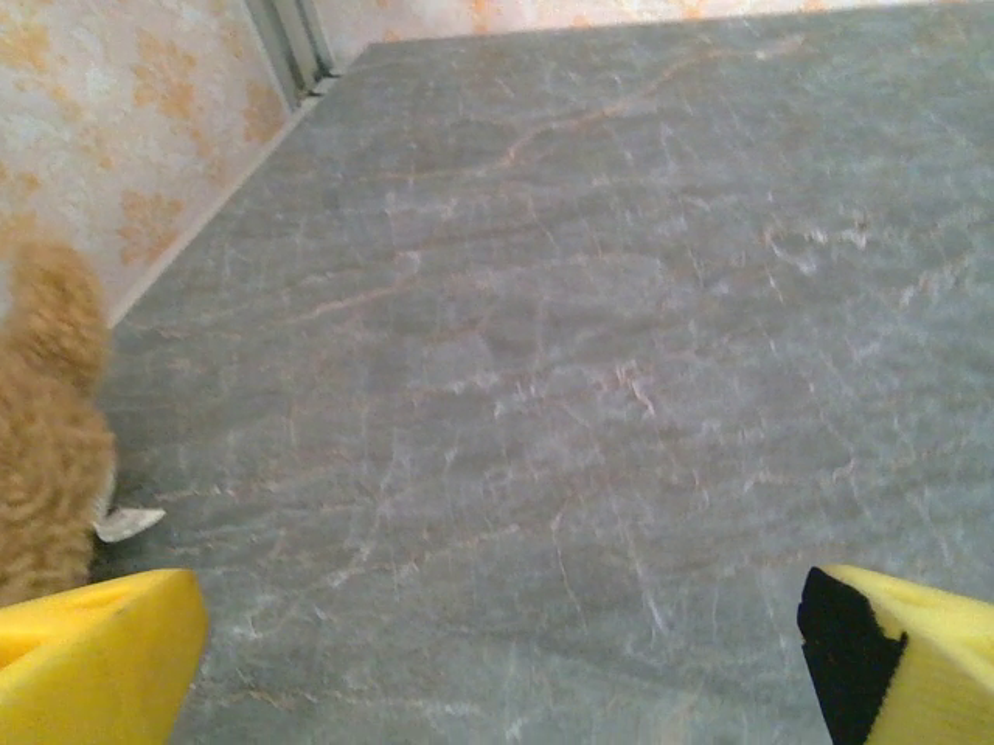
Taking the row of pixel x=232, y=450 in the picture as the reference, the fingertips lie below it.
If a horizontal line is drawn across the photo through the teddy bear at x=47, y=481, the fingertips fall below it.
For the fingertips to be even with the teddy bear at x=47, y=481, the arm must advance 59 mm.
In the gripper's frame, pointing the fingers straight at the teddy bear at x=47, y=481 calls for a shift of 118 mm to the left and 22 mm down.
